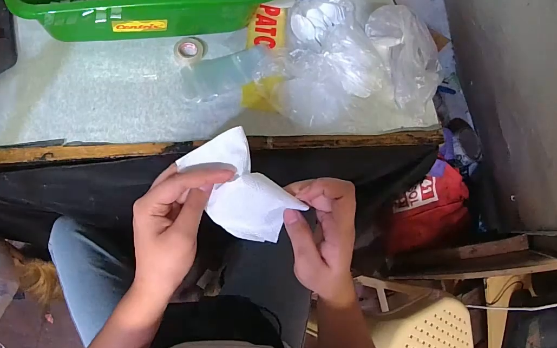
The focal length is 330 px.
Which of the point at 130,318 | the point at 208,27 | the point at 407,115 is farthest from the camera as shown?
the point at 407,115

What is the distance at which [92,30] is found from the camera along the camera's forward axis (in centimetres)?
35.7

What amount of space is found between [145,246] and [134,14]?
12.67 inches

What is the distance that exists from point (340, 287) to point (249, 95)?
0.275 meters

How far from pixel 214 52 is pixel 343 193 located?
29.9 cm

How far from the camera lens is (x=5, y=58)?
0.356m

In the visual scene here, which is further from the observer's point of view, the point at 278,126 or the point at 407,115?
the point at 407,115

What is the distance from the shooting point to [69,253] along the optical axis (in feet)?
1.778

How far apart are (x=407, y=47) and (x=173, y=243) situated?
453mm

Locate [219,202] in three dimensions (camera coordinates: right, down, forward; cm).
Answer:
(-5.1, 2.5, 28.8)

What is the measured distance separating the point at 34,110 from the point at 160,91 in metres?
0.184

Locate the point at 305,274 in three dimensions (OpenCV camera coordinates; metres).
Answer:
(0.025, 0.089, 0.286)

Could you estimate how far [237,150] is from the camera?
28.5 cm

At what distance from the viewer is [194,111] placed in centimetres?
42.1

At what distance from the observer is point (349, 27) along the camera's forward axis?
0.483m

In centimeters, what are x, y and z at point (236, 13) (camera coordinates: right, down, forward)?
(-5.7, -23.0, 43.6)

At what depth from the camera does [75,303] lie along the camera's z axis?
0.508m

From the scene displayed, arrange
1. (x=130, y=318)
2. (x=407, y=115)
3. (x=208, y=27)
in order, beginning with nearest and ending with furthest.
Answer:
(x=130, y=318) → (x=208, y=27) → (x=407, y=115)

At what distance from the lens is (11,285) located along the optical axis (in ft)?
1.759

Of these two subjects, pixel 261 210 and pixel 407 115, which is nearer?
pixel 261 210

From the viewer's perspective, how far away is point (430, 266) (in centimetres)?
110.1

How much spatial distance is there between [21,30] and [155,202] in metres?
0.407
